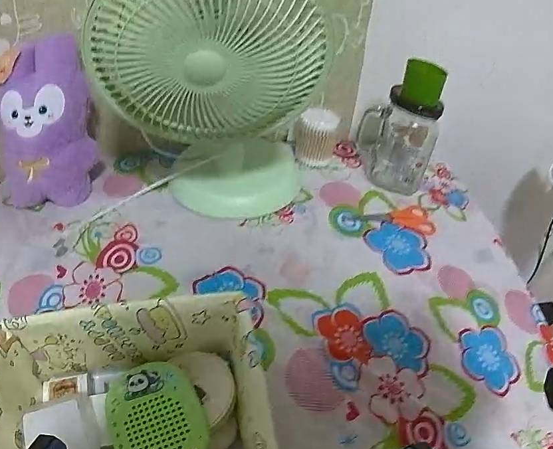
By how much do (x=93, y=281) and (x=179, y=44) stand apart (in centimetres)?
26.2

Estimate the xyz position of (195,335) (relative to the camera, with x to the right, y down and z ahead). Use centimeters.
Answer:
(-6.3, 8.6, 30.6)

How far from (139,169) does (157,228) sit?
0.435 ft

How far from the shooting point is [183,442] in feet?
0.820

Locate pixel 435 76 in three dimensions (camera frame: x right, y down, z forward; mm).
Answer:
(192, -188, 451)

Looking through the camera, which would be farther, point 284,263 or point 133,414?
point 284,263

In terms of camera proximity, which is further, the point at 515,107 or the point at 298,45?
the point at 515,107

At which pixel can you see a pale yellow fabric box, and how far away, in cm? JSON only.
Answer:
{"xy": [256, 386], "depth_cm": 24.6}

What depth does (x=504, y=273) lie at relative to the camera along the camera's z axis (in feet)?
1.583

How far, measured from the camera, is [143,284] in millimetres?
408

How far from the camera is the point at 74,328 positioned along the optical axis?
27.0 centimetres

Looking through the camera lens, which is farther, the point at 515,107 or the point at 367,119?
the point at 515,107

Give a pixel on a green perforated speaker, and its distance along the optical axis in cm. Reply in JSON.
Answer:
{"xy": [156, 422], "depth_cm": 26.1}

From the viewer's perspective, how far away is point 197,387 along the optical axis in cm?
29.2

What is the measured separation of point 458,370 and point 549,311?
1.302 metres

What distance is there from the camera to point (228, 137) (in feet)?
1.325

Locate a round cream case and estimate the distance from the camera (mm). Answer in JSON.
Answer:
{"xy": [216, 392], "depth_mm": 285}

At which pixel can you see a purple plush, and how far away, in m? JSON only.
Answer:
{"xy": [43, 117], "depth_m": 0.427}

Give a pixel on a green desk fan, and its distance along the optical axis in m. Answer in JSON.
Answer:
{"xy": [209, 80], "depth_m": 0.326}

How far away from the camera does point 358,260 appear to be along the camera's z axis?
1.524ft

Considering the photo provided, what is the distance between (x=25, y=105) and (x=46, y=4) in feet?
0.460

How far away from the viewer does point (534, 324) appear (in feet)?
1.397
